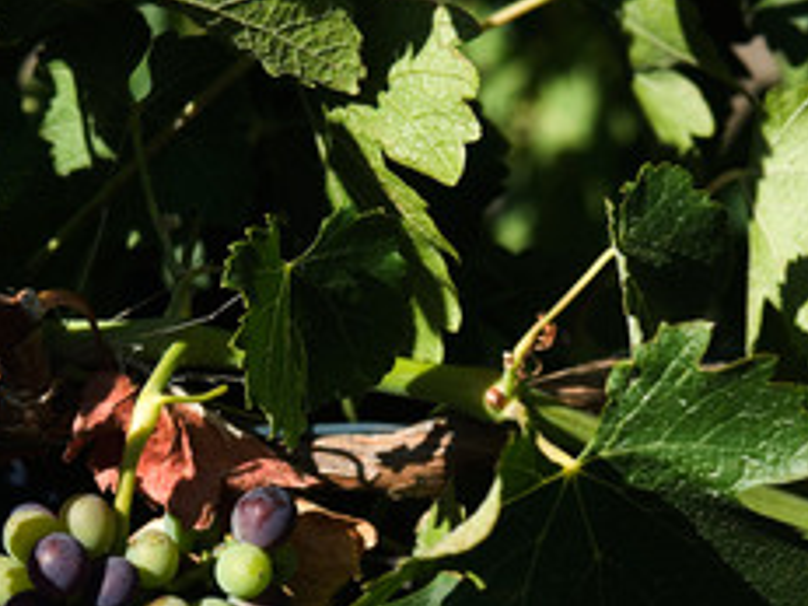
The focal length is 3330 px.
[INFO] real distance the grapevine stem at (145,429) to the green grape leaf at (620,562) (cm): 10.7
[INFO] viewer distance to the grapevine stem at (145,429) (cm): 72.1
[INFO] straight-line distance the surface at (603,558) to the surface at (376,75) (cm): 13.5
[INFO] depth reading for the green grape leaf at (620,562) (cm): 71.3
